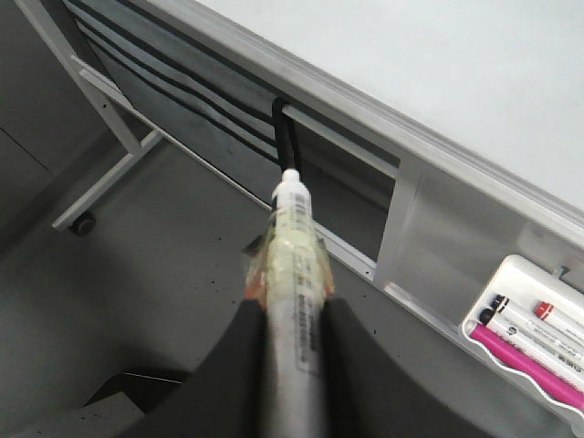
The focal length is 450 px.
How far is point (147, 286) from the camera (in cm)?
112.6
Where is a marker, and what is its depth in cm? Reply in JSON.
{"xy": [546, 310], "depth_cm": 37.2}
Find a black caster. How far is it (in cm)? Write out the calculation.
Location: (84, 224)
Edges: (75, 233), (92, 216)
Size in the image = sqrt((92 - 75)**2 + (233 - 216)**2) = 24 px
Actual size ~ 6.2 cm
Depth = focal length * actual size / size in the image = 450 * 6.2 / 24 = 116.2 cm
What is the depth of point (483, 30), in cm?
24.1
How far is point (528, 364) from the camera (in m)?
0.358
